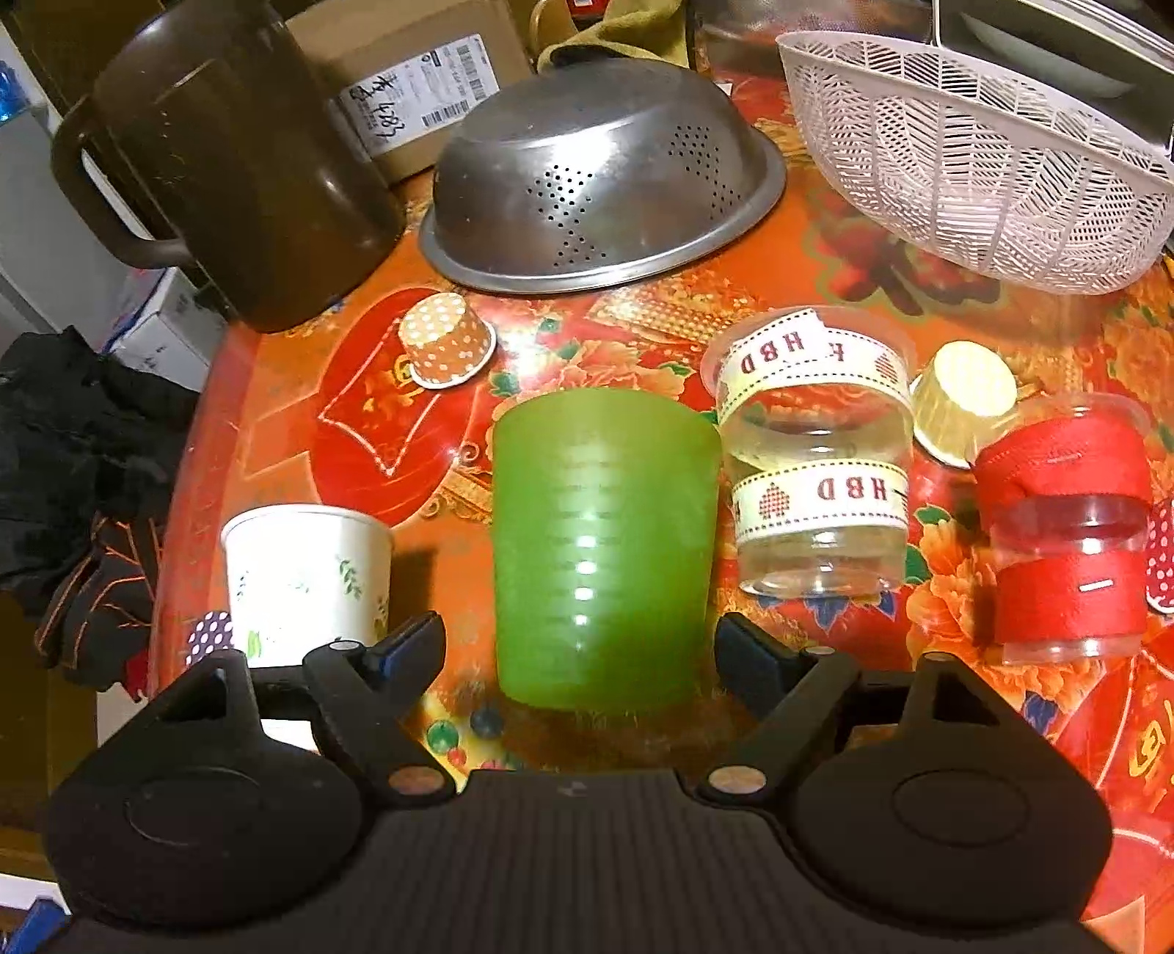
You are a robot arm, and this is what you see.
The move from the brown jug located at (271, 197) to the green cup located at (605, 478) in camera left/right, up/down and forward/back is 21.4 cm right, 19.3 cm down and 13.7 cm back.
Taking the brown jug located at (271, 197) as reference, the white basket located at (968, 157) appears on the right side in the photo.
Sliding the green cup located at (605, 478) over to the white basket located at (968, 157) would move it in the image in this vertical direction: up.
To reach the steel colander located at (601, 173), the brown jug located at (271, 197) would have to move horizontally in the image, toward the right.
Distance to the camera of the green cup located at (605, 478), compared with the steel colander located at (601, 173): closer.
The way the green cup located at (605, 478) must go, vertically in the frame, to land at the steel colander located at (601, 173) is up.
Relative to the brown jug located at (271, 197), the white basket located at (968, 157) in camera depth is closer.
